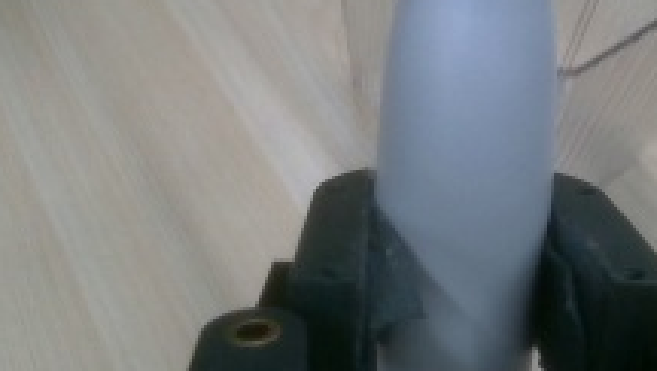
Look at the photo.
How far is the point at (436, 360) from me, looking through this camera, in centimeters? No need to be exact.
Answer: 9 centimeters
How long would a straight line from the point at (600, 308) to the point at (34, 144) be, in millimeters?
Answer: 253 millimeters
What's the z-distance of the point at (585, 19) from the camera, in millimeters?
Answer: 246 millimeters
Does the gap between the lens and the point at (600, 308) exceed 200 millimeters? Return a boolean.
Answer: False
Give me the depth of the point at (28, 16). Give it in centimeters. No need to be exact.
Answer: 31 centimeters
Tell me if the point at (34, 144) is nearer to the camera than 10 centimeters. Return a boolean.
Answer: False
